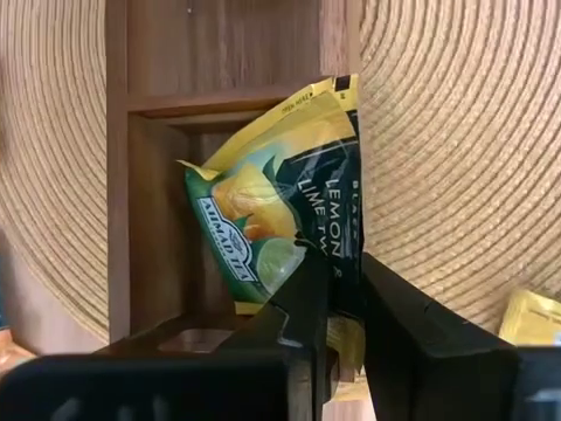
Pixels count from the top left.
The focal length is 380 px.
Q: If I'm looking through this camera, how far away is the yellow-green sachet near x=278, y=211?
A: ~10.8 centimeters
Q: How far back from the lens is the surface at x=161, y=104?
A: ~11.5 centimeters
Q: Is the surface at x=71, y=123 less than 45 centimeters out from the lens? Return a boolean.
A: true
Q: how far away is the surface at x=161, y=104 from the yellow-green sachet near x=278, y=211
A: ~4.7 centimeters
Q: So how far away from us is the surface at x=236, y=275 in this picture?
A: ~11.9 centimeters
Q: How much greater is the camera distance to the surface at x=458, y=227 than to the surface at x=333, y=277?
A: ~5.8 centimeters
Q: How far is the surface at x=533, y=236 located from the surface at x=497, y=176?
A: ~2.9 centimeters
